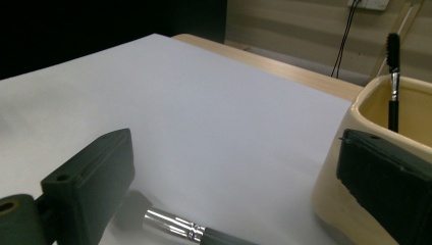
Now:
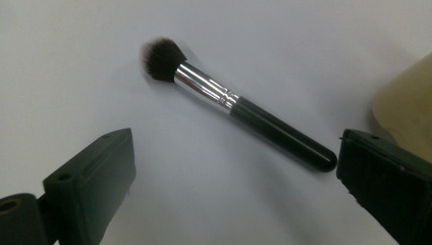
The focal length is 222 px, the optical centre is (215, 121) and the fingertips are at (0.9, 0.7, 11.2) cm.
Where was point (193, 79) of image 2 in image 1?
[160, 221]
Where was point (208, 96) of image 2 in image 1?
[177, 234]
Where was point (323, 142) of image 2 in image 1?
out of view
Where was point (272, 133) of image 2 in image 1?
out of view
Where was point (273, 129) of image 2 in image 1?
out of view
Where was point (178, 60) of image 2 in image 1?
[145, 207]
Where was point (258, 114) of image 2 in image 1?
[224, 240]
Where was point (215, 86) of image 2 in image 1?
[181, 223]
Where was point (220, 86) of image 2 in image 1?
[186, 221]
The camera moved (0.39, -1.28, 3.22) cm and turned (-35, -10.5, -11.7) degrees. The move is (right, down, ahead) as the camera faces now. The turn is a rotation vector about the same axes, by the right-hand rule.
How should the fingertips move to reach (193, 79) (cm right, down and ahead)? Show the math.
Same point in image 1: (160, 221)
Lens distortion: small
Without the rotation = (160, 221) rotated by (35, 10.5, 11.7) degrees = (201, 71)
Shift in x = 201 - 193 = 8 px, too small to triangulate
Estimated depth: about 16.3 cm
Right of the camera = (x - centre x) * depth / focal length = (193 - 215) * 16.3 / 222 = -1.6 cm
Down from the camera = (y - centre y) * depth / focal length = (79 - 121) * 16.3 / 222 = -3.1 cm
Offset = (right, down, depth) - fingertips = (-1.6, -3.1, 16.3) - (0.9, 0.7, 11.2) = (-2.5, -3.8, 5.1) cm
Between the fingers? no
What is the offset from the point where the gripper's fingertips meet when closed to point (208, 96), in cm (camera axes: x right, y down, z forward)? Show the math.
Same point in image 1: (177, 234)
Lens distortion: small
Without the rotation = (177, 234) rotated by (35, 10.5, 11.7) degrees = (214, 85)
Shift in y = 85 - 96 = -11 px
Pixels from centre = 85 - 121 = -36 px
Depth = (focal length * move down - pixels from centre * move ahead) / shift = (222 * (-1.28) - (-36) * 3.22) / (-11) = (-284.16 - (-115.92)) / (-11) = -168.24 / (-11) = 15.3 cm
Right of the camera = (x - centre x) * depth / focal length = (208 - 215) * 15.3 / 222 = -0.5 cm
Down from the camera = (y - centre y) * depth / focal length = (96 - 121) * 15.3 / 222 = -1.7 cm
Offset = (right, down, depth) - fingertips = (-0.5, -1.7, 15.3) - (0.9, 0.7, 11.2) = (-1.4, -2.4, 4.1) cm
Between the fingers? no
